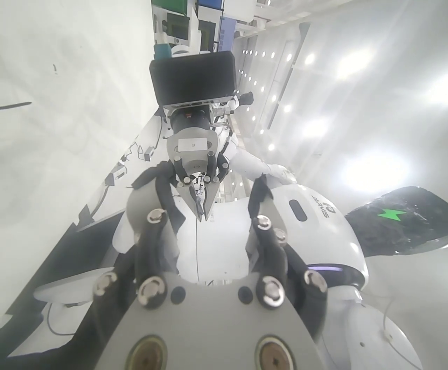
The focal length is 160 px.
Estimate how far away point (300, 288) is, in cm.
6.6
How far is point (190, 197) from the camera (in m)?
0.190
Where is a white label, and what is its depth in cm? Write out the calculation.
Location: (196, 143)
Endpoints: (178, 145), (207, 143)
Size in pixels = √((207 − 178)² + (145 − 143)²) = 29 px
Real size ≈ 3.9 cm
Distance from the camera = focal length × real size / size in pixels = 160 × 3.9 / 29 = 21.5 cm
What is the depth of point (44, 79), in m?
0.207
